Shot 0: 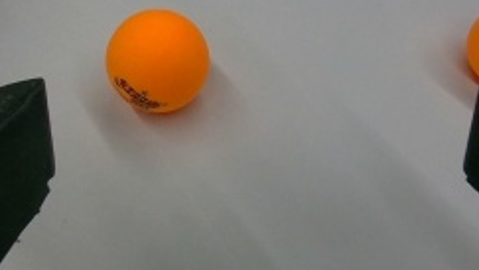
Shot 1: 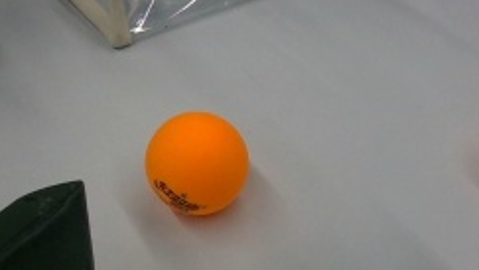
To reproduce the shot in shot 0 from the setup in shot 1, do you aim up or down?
down
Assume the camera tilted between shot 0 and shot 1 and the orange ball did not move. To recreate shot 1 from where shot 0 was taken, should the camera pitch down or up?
up
